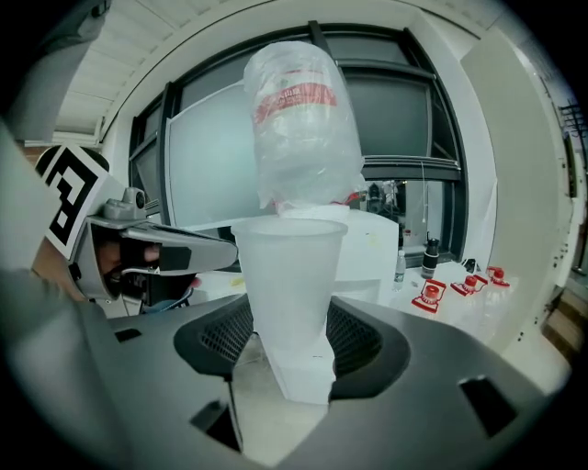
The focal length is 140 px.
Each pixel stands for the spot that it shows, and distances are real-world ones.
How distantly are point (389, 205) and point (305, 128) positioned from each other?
104.6 centimetres

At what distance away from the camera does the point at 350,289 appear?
0.841 ft

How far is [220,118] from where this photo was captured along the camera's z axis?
2.915 feet

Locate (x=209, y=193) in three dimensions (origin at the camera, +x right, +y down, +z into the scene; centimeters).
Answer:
(-70.6, -32.4, 106.0)

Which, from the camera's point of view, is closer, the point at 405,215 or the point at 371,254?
the point at 371,254

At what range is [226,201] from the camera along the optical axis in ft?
3.423

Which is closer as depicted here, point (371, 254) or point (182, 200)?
point (371, 254)

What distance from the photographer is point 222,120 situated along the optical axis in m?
0.890

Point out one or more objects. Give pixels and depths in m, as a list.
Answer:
- translucent white plastic cup (289, 275): 0.063 m

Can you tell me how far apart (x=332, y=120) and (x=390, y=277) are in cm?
31.1

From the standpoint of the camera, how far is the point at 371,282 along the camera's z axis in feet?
0.730

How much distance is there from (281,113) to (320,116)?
0.245 feet

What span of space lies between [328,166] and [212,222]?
1.156m

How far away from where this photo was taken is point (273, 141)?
0.248 metres

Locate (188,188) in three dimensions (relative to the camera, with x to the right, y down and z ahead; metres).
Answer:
(-0.980, -0.401, 1.100)

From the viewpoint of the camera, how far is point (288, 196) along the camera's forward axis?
288 millimetres

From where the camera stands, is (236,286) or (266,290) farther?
(236,286)

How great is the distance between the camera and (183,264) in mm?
90
